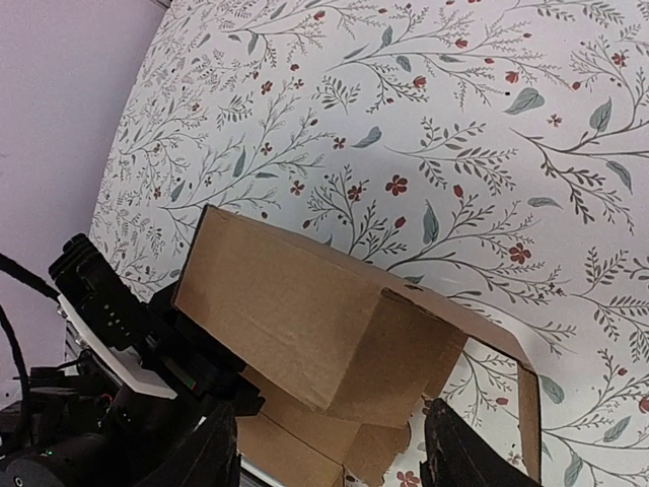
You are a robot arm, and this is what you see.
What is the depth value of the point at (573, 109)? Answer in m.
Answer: approx. 0.195 m
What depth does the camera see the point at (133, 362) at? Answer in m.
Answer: approx. 0.156 m
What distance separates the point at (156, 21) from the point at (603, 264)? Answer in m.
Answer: approx. 0.873 m
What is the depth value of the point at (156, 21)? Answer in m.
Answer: approx. 0.606 m
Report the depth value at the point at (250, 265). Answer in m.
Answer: approx. 0.158 m
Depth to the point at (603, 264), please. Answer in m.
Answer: approx. 0.175 m
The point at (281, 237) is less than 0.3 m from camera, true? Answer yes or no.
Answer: yes
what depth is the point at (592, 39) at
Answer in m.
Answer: approx. 0.187 m
